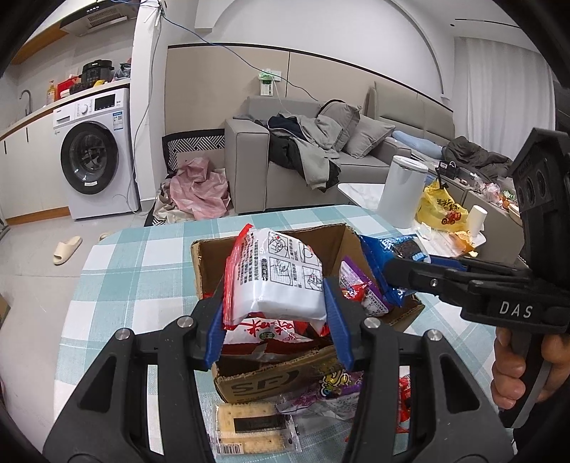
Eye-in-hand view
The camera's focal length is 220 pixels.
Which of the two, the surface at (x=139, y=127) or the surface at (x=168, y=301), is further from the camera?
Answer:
surface at (x=139, y=127)
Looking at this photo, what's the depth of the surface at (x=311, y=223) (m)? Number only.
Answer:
0.67
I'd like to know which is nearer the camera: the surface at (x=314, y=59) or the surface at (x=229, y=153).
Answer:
surface at (x=229, y=153)
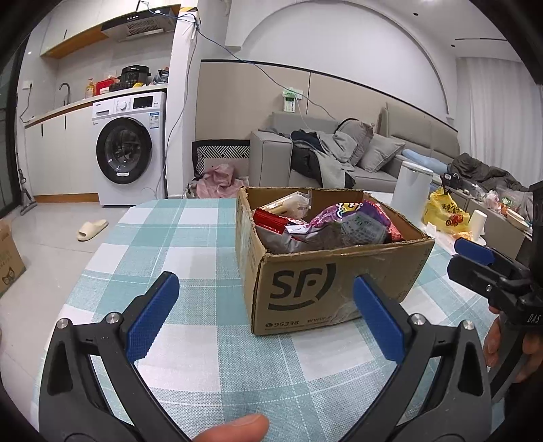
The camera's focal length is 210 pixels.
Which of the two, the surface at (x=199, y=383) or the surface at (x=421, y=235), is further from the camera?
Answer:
surface at (x=421, y=235)
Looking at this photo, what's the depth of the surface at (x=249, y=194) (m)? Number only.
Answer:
0.37
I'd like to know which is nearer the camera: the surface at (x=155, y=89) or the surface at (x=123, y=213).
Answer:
surface at (x=155, y=89)
